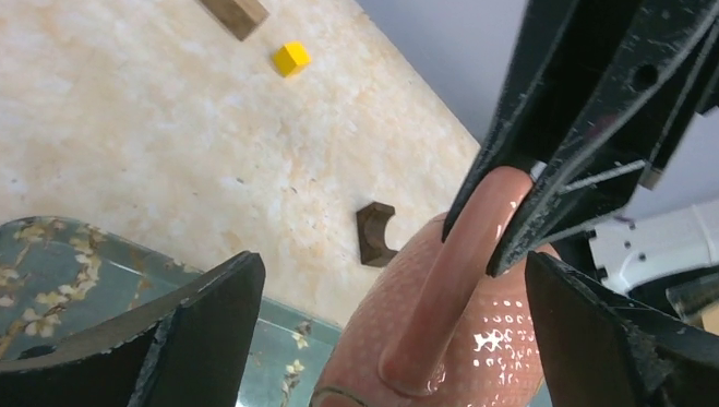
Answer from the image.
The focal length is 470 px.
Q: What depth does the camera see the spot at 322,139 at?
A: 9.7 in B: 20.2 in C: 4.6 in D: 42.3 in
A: B
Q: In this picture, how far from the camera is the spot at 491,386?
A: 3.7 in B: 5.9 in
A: B
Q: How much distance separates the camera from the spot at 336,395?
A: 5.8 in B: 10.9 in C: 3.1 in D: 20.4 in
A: A
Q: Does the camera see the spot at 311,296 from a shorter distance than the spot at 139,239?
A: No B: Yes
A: A
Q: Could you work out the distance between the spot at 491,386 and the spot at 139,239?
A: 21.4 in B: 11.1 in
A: B
